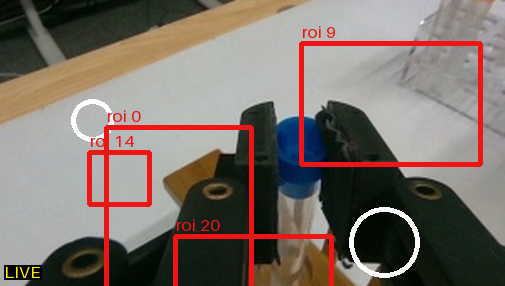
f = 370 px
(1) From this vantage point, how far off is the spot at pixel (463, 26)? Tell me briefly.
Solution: Depth: 31.3 centimetres.
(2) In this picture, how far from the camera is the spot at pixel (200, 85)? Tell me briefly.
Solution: About 38.0 centimetres from the camera.
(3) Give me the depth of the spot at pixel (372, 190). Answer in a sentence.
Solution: That's 7.3 centimetres.
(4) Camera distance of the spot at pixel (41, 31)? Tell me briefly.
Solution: Roughly 150.5 centimetres from the viewpoint.
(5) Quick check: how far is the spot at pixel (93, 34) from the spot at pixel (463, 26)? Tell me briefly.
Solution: Estimated: 159.3 centimetres.
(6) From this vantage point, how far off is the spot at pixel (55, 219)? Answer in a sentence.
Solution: It's 27.3 centimetres away.
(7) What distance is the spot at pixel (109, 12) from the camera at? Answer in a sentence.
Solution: That's 172.1 centimetres.
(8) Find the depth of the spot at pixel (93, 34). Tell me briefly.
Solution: 159.1 centimetres from the camera.
